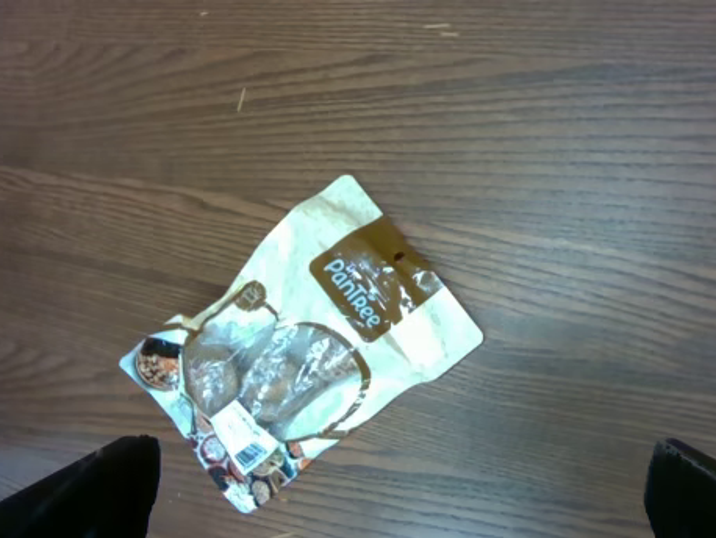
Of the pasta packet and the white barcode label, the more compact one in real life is the white barcode label.
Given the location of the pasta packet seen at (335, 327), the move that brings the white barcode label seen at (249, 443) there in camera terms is 6.5 centimetres right, 8.6 centimetres up and 2.1 centimetres back.
